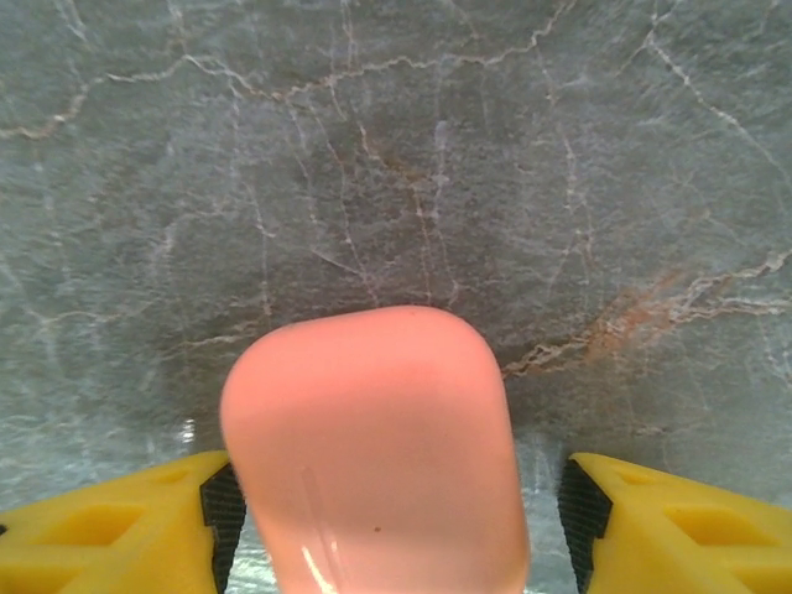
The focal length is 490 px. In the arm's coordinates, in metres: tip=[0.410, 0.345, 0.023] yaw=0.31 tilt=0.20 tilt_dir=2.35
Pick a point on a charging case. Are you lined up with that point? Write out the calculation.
Charging case: at (379, 446)
Where the gripper would land: (402, 474)
Offset right in the image ≈ -0.002 m
Offset up in the image ≈ 0.017 m
Image right, in the arm's axes = (cos(yaw), sin(yaw)) = (cos(0.31), sin(0.31)) = (0.952, 0.305)
Image up, in the arm's axes = (-sin(yaw), cos(yaw)) = (-0.305, 0.952)
Move = offset right * image right + offset up * image up = -0.002 * (0.952, 0.305) + 0.017 * (-0.305, 0.952) = (-0.007, 0.016) m
Goal = tip + move = (0.410, 0.345) + (-0.007, 0.016) = (0.403, 0.361) m
Length of the move = sqrt((-0.007)^2 + 0.016^2) = 0.017 m
Lined up (within 0.02 m)? 0.017 < 0.02, so yes
